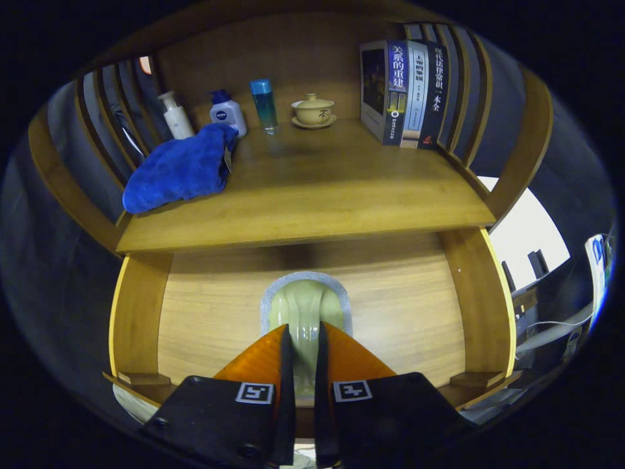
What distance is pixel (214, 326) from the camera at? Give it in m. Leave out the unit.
0.268
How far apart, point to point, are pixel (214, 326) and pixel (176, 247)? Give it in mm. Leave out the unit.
151
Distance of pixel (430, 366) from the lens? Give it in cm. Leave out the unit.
21.3
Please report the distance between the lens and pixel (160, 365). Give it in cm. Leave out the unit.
21.6
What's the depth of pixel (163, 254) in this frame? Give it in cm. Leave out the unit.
31.8
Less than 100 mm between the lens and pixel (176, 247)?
no
